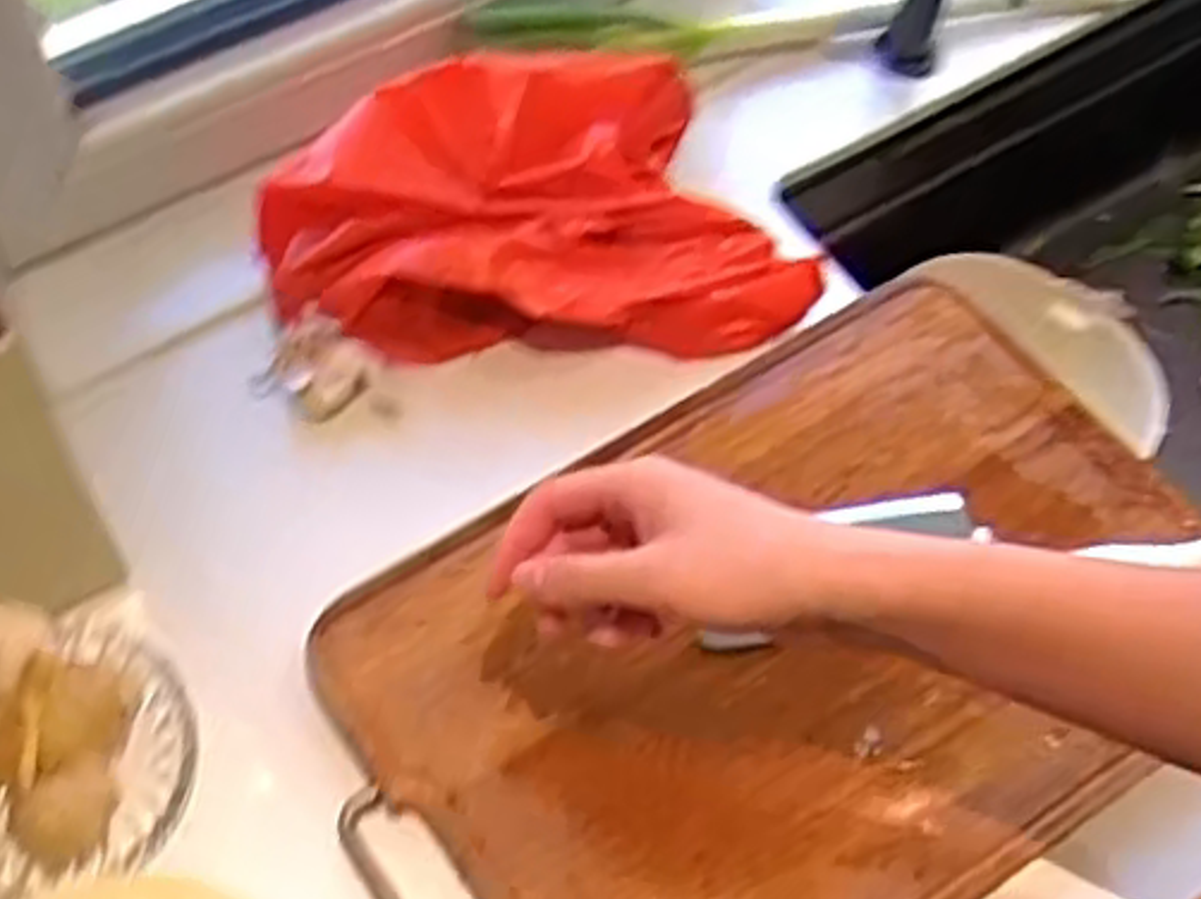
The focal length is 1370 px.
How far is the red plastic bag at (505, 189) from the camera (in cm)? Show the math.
Edge pixels: (263, 272), (818, 258)
Real size ≈ 32.3 cm
Apparent size = √((818 − 263)² + (272 − 258)²) = 555 px
Depth = focal length × real size ÷ apparent size = 1370 × 32.3 ÷ 555 = 79.7 cm
